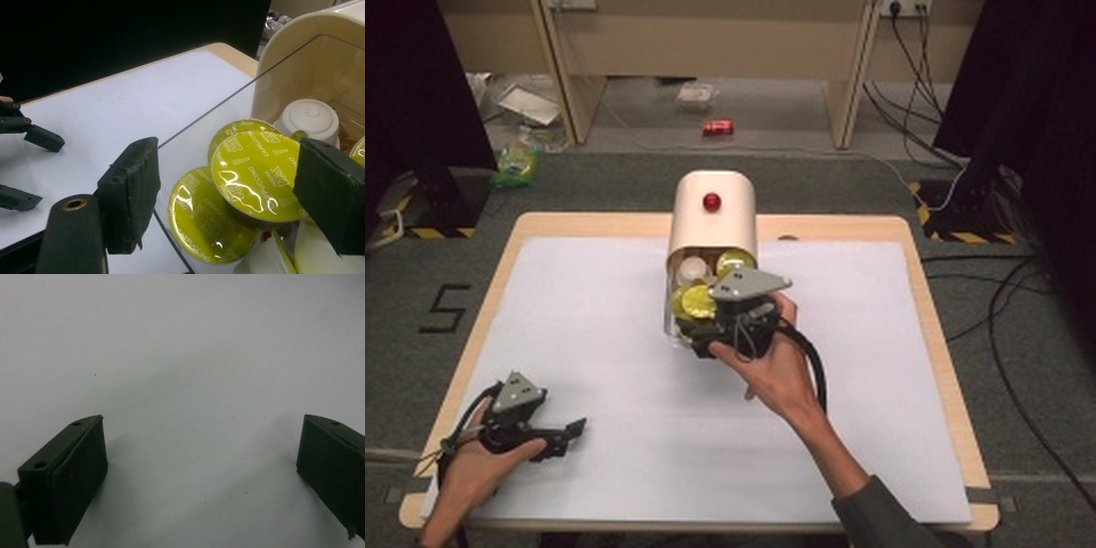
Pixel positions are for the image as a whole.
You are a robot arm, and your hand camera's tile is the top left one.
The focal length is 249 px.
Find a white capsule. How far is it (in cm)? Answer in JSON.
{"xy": [308, 120], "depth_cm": 16.8}
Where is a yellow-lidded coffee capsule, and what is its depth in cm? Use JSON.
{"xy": [257, 174], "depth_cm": 11.4}
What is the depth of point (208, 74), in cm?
46.2
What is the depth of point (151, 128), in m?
0.35
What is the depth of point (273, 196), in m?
0.10
